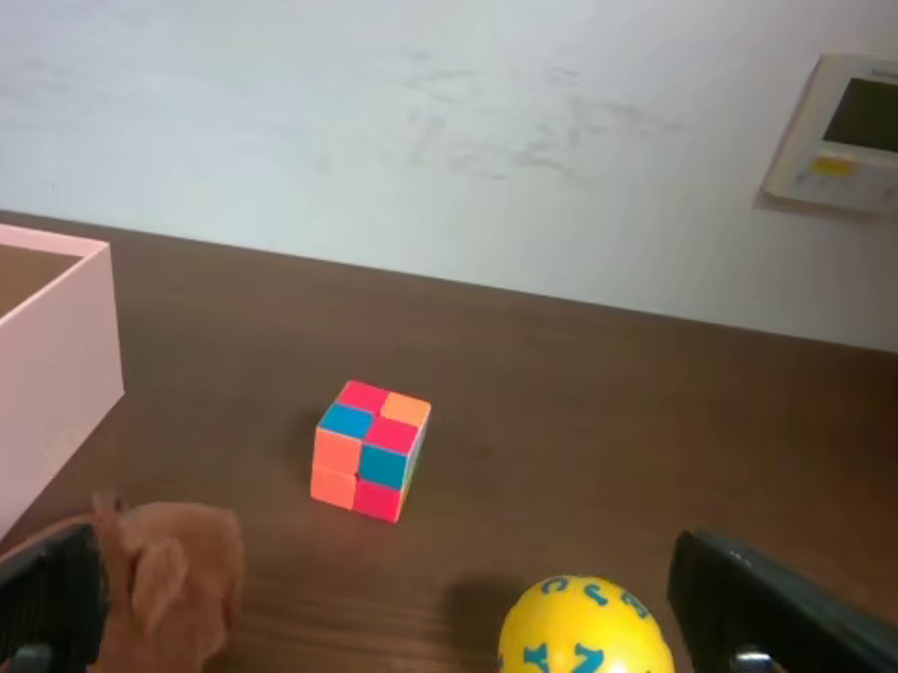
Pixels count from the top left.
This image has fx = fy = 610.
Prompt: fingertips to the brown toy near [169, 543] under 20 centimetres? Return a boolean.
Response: true

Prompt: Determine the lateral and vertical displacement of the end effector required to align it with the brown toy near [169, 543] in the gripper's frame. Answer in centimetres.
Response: 8.3 centimetres to the left / 8.9 centimetres down

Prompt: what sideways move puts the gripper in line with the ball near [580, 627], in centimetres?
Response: 6.6 centimetres to the right

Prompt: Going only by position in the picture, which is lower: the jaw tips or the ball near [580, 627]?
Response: the ball near [580, 627]

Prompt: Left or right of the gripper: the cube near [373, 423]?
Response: left

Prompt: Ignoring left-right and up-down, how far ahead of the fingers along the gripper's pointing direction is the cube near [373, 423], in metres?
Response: 0.198 metres

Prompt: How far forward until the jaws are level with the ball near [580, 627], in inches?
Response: 3.2 inches

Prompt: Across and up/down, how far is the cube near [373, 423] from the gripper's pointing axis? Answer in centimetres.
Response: 1.3 centimetres to the left / 10.3 centimetres down

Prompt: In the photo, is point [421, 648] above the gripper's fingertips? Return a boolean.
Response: false

